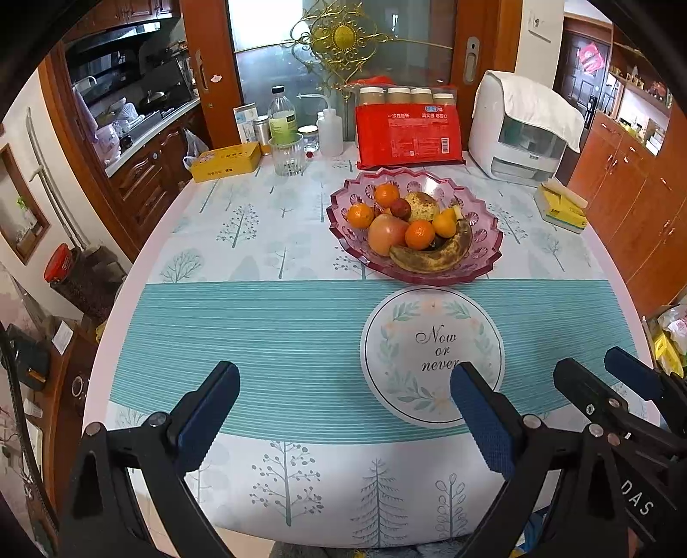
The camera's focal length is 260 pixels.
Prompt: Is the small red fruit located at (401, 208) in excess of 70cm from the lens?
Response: No.

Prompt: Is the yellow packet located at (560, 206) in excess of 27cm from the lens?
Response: Yes.

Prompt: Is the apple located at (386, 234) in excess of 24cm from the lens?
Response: Yes.

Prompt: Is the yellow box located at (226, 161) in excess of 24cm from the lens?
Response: Yes.

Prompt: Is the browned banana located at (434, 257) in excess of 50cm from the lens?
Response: No.

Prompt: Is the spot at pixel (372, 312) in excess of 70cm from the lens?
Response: No.

